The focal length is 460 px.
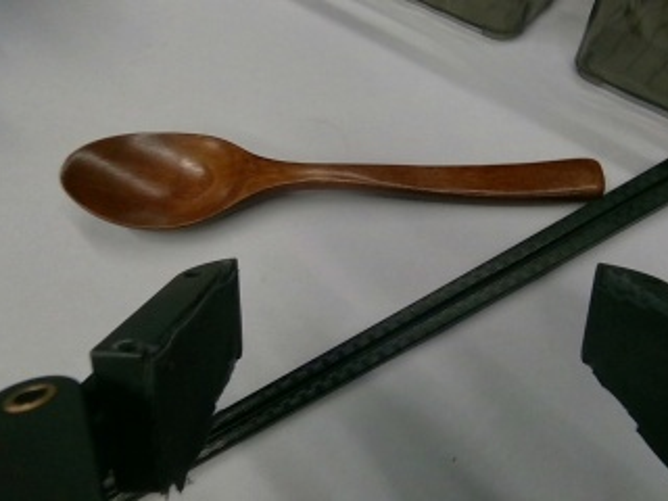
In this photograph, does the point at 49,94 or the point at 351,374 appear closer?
the point at 351,374

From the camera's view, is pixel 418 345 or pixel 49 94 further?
pixel 49 94

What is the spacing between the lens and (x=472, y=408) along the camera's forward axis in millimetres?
118

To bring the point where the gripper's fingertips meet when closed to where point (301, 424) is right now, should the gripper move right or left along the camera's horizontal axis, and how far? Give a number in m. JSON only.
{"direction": "left", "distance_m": 0.026}

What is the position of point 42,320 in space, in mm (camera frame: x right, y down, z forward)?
(-96, 23, 156)

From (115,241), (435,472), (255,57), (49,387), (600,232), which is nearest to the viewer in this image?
(49,387)

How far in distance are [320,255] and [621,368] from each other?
0.304 feet

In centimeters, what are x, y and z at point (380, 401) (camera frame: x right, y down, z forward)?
(1.3, 4.1, 12.3)

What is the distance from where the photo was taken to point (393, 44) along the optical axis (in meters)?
0.194

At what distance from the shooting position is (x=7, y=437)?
0.055 metres

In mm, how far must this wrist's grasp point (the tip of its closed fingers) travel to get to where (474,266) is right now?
38

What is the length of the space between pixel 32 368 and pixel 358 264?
10.7cm

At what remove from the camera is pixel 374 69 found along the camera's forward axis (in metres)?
0.188

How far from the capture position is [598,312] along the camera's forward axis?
8.5 cm

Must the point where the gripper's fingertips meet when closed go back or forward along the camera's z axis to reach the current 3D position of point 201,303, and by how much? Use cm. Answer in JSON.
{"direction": "back", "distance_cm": 3.5}

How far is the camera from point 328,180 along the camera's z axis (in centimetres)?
15.3

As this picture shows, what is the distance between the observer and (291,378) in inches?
5.12

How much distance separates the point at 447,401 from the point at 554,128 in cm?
10.5

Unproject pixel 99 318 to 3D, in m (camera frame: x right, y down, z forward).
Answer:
(-0.076, 0.022, 0.153)

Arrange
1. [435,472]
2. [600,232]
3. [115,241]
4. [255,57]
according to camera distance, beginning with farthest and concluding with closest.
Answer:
1. [255,57]
2. [115,241]
3. [600,232]
4. [435,472]

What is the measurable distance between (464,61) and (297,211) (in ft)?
0.310

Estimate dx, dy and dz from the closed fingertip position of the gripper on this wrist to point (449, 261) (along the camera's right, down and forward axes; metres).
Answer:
(0.019, -0.003, 0.028)

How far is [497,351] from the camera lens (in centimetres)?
12.4

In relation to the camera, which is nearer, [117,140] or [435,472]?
[435,472]

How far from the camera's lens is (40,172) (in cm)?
19.2

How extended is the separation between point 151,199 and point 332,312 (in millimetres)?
74

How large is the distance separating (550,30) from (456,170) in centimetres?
8.8
